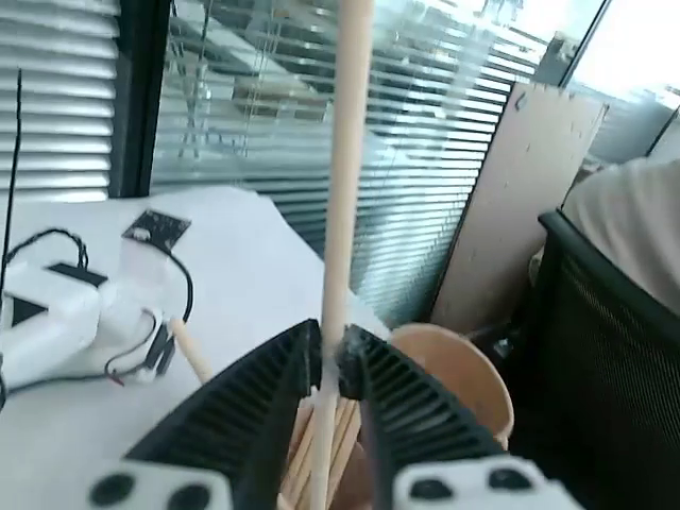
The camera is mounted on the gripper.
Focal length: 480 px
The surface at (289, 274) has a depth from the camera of 0.593 m.
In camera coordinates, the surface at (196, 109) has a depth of 0.712 m.
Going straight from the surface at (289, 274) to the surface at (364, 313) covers 0.105 m.
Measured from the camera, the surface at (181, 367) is 0.431 m away.
